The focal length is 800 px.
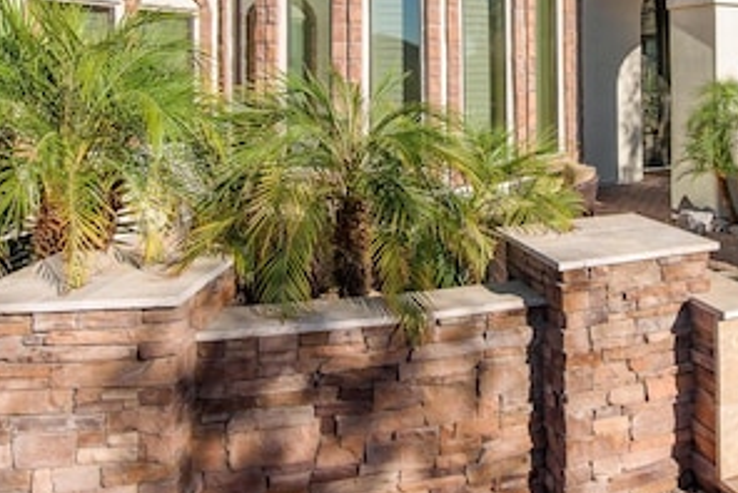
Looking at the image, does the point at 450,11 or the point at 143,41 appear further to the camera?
the point at 450,11

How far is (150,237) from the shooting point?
4.26m

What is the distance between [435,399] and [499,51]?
8127 mm

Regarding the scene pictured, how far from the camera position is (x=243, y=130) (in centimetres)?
492

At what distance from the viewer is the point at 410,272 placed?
14.4ft

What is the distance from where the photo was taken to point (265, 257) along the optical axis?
175 inches

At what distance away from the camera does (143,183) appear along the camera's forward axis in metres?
4.28

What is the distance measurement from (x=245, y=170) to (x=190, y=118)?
0.41 m

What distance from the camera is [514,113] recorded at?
11.3m

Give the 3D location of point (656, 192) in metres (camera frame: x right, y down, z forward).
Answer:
(4.83, -0.88, 12.87)

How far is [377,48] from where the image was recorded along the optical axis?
10848 mm

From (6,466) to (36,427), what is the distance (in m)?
0.20

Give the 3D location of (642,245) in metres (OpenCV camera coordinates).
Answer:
(1.42, 0.00, 4.02)

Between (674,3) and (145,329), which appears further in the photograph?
(674,3)

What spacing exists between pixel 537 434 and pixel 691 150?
25.9ft

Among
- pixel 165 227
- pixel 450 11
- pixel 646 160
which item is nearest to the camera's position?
pixel 165 227

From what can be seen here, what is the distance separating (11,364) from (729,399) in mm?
3242

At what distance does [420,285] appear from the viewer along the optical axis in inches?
175

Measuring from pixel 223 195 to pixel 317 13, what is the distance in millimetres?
7038

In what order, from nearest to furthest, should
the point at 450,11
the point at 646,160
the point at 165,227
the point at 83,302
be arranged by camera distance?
the point at 83,302, the point at 165,227, the point at 450,11, the point at 646,160

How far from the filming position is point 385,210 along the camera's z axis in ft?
15.0

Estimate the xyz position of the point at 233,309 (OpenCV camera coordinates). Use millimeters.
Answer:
(-627, 288, 4144)

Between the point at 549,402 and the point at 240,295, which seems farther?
the point at 240,295
